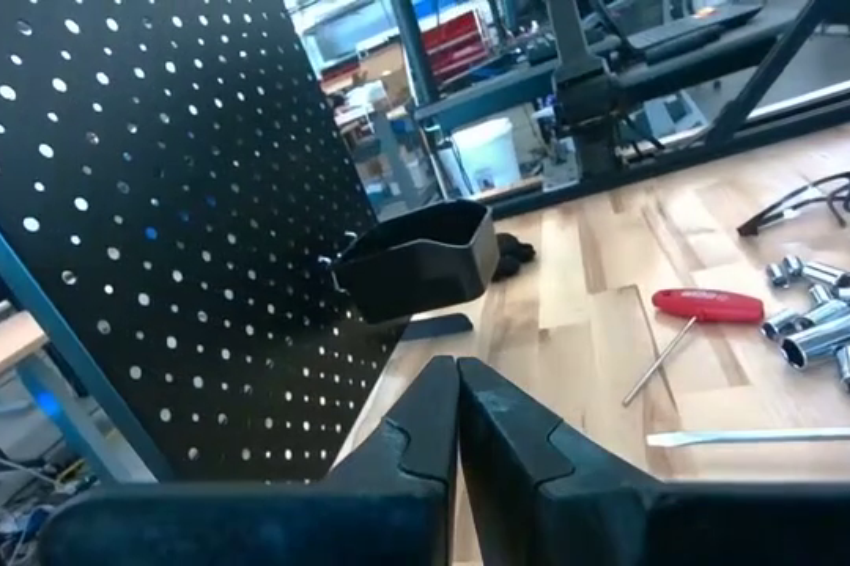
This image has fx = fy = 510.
how do i move the hand so it points straight at the peg board @ (125, 118), left/right and up/down
Give it in mm. Slide 155 mm to the left and 49 mm up.
The screwdriver @ (705, 305) left of the gripper? No.
Camera distance of the peg board @ (125, 118)? Give it in mm. Roughly 255 mm.
